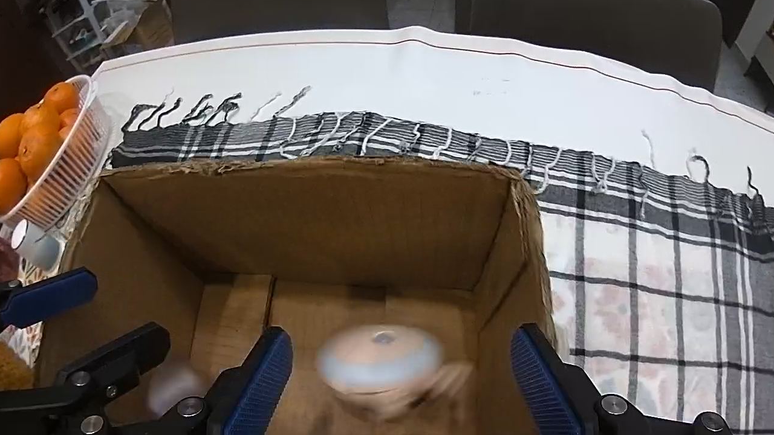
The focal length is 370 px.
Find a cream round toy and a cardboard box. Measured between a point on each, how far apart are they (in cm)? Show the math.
Cream round toy: pixel (386, 369), depth ≈ 23.9 cm
Cardboard box: pixel (217, 251), depth ≈ 24.0 cm
Gap across the image ≈ 14.2 cm
Depth gap = 24.0 − 23.9 = 0.1 cm
Total distance = √(gap across the image² + depth gap²) = √(14.2² + 0.1²) = 14.2 cm
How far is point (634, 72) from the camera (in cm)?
38.9
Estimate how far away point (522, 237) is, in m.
0.141
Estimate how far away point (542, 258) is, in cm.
13.0
